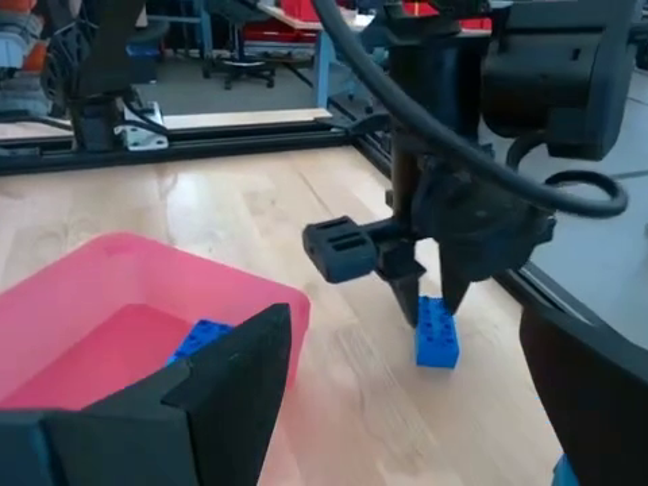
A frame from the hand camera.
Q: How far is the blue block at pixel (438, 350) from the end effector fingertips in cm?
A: 25 cm.
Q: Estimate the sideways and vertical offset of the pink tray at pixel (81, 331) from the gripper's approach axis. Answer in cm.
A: Left: 23 cm / down: 12 cm.
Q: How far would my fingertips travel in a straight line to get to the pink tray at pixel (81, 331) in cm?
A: 32 cm.
